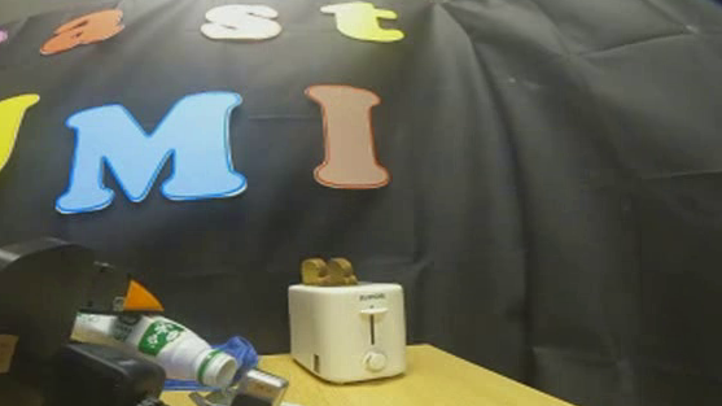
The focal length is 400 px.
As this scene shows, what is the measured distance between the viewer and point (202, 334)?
0.612m

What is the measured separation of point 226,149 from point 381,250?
0.365 meters

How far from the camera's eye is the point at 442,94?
872 mm

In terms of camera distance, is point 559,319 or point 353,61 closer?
point 559,319

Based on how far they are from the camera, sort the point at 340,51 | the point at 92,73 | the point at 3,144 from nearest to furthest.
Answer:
the point at 3,144 → the point at 92,73 → the point at 340,51

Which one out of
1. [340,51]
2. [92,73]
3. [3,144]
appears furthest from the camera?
[340,51]

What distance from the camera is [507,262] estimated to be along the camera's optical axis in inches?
29.26

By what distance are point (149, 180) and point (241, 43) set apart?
0.429 m

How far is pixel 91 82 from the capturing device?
2.188 feet

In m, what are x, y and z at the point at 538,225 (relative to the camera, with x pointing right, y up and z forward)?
(0.361, -0.015, 0.731)

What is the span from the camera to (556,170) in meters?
0.720

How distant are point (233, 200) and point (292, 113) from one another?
0.241m

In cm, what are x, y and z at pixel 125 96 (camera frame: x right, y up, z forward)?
(-44.4, 29.9, 67.7)

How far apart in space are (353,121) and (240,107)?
0.738ft

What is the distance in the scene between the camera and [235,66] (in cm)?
76.5

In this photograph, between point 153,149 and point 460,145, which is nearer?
point 153,149

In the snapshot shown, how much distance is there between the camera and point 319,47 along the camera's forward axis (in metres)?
0.842

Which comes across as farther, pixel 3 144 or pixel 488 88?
pixel 488 88

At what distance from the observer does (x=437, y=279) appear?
774 millimetres

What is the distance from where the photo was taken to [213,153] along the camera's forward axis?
2.285 feet

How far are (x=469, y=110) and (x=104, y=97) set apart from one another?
77.1 cm

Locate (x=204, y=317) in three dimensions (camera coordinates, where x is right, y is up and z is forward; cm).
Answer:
(-27.3, -22.0, 61.9)

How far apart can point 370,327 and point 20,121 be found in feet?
2.826
